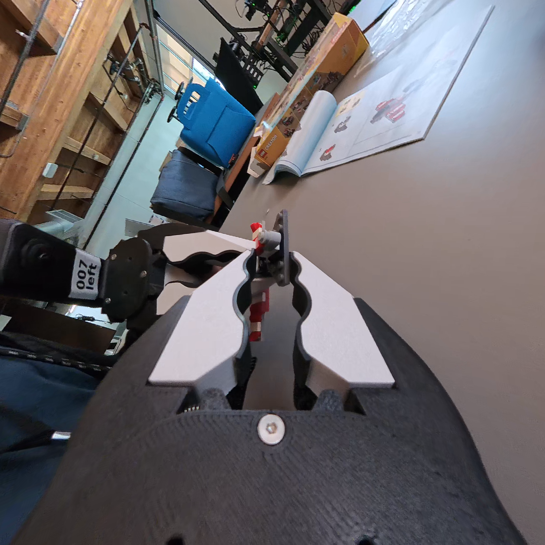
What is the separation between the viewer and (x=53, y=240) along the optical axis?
0.524 feet

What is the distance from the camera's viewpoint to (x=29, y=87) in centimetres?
324.8

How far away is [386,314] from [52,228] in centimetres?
573.5

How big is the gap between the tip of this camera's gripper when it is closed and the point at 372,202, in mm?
116

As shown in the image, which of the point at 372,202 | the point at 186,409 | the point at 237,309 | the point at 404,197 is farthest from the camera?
the point at 372,202

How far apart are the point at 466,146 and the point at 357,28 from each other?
0.357 meters

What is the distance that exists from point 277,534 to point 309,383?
0.124ft

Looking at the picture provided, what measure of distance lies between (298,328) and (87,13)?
18.437 feet

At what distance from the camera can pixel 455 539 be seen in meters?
0.038

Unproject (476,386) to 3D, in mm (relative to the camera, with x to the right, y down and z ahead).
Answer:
(91, 50, 101)

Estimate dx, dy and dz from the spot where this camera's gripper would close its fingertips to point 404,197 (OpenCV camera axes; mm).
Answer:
(105, -44, 26)

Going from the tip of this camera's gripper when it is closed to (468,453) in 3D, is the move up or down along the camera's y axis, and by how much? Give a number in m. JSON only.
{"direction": "down", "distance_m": 0.055}

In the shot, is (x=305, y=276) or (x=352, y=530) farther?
(x=305, y=276)

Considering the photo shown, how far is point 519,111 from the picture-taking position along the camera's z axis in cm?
13.8

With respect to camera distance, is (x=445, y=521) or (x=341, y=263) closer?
(x=445, y=521)

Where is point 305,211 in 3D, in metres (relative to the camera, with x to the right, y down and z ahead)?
(0.044, -0.080, 0.301)

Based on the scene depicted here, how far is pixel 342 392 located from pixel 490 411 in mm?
81

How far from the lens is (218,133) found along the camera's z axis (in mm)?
1122

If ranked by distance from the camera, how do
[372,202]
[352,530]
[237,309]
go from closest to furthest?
[352,530] < [237,309] < [372,202]

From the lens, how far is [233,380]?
2.83 inches

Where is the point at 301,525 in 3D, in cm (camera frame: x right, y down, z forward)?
(0.5, 4.3, 3.9)

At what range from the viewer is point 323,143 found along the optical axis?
1.117 ft

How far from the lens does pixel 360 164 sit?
24.9cm

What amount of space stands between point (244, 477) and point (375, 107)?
0.350m

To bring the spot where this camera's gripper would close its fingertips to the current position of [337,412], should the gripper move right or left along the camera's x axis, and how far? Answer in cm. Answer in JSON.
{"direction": "right", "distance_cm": 1.8}

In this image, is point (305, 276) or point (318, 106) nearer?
point (305, 276)

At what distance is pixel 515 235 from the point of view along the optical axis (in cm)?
11.4
